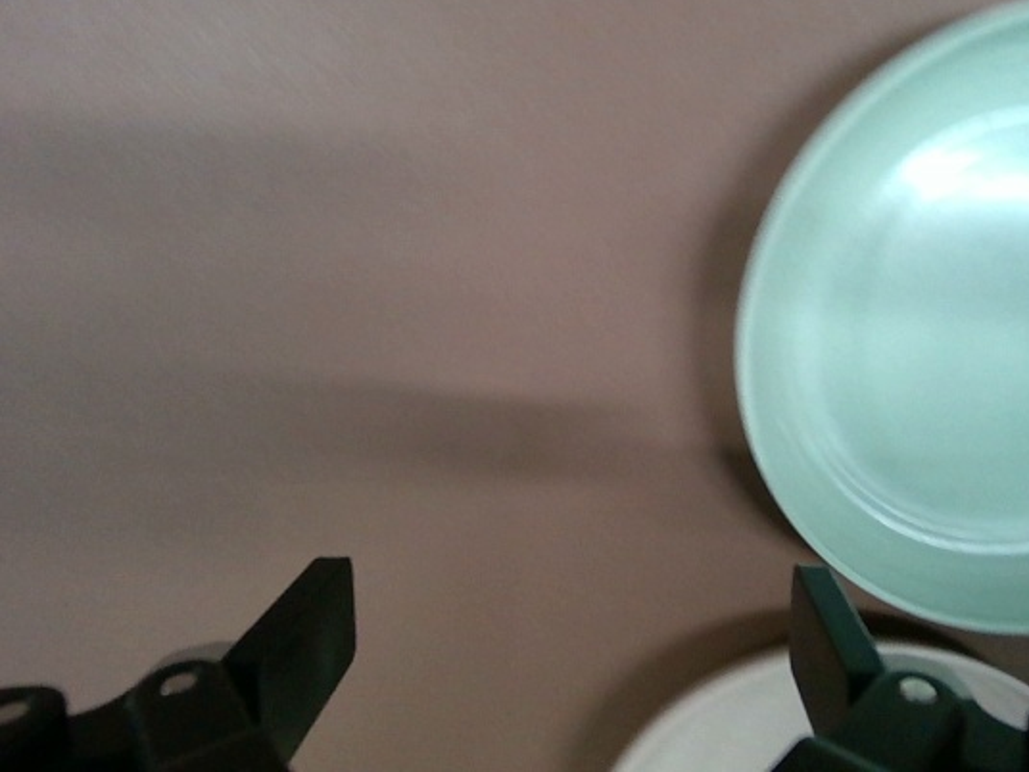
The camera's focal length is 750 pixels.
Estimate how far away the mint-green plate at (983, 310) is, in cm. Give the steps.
Real size ≈ 19.0 cm
Edges: (982, 14), (982, 628)
Apparent size = 628 − 14 = 614 px
Distance = focal length × real size / apparent size = 750 × 19.0 / 614 = 23.2 cm
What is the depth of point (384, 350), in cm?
24.8
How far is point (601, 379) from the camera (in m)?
0.251
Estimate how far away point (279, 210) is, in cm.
23.8
